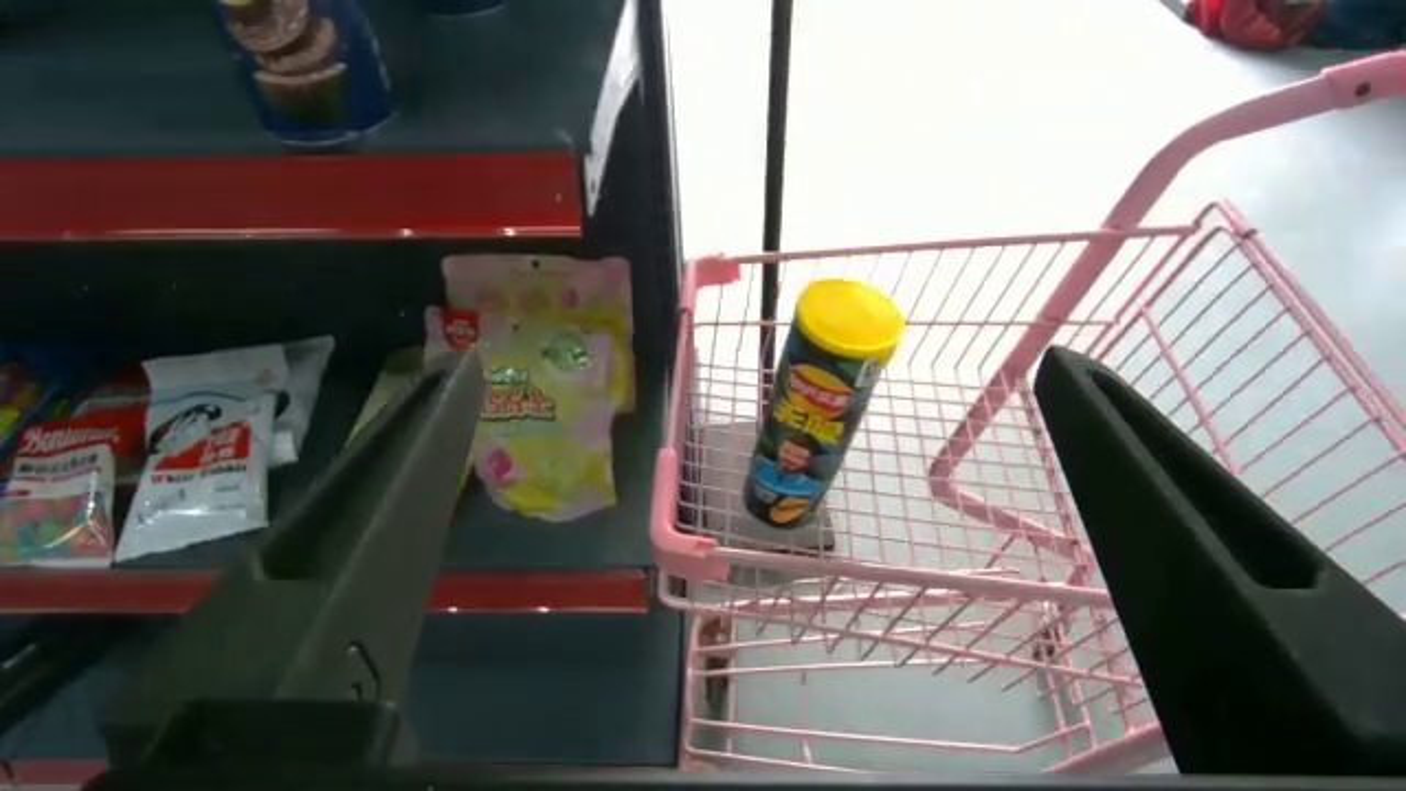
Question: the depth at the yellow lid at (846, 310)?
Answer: Around 44.5 cm.

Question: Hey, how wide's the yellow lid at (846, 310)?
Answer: Probably around 6.4 cm.

